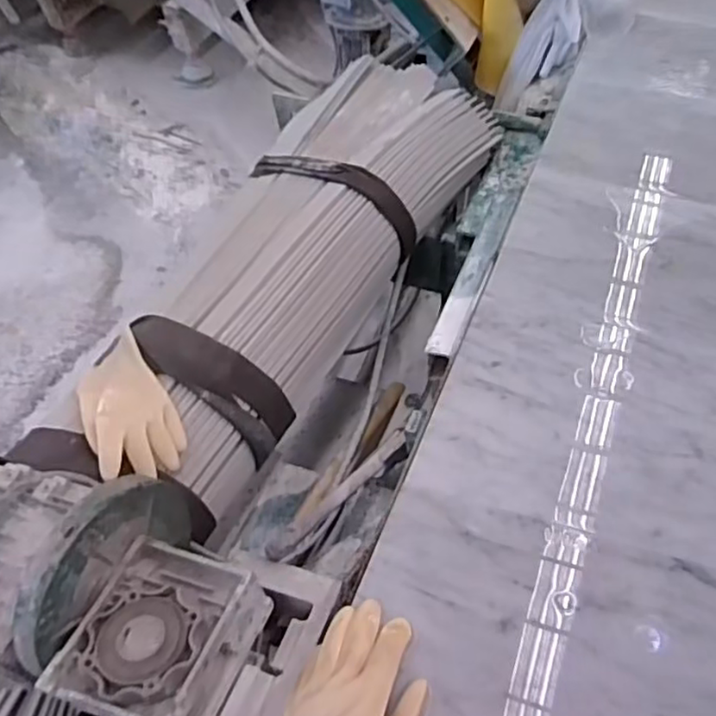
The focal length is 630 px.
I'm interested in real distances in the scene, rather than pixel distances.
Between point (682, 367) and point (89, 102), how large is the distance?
99.73 inches

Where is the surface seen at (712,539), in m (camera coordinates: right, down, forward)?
(0.375, 0.194, 0.593)

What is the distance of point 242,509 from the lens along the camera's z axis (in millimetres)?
984

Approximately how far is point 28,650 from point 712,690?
598 mm

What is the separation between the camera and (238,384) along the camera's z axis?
2.997 ft

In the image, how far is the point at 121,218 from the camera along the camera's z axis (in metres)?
2.320

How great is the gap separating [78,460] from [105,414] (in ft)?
0.228

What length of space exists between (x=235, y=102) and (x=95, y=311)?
1.126 m

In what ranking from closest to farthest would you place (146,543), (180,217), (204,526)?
(146,543), (204,526), (180,217)

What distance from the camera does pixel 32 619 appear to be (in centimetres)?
55.6

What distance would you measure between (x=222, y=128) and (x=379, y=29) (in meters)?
0.752

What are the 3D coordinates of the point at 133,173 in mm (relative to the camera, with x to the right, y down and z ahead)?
(-731, -602, 2440)

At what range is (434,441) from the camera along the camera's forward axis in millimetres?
710

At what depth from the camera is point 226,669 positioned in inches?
23.18

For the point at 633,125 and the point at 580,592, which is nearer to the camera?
the point at 580,592

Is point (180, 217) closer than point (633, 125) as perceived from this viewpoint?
No

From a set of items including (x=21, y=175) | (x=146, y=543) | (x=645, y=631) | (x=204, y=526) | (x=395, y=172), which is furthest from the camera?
(x=21, y=175)

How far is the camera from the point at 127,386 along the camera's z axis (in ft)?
2.968

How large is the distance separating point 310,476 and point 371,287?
33.0 cm

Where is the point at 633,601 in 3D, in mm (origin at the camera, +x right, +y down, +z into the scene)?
(273, 244, 563)

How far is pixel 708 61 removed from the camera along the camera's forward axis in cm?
122.8

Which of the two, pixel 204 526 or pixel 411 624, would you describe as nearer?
pixel 411 624

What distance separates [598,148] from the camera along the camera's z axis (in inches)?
41.72
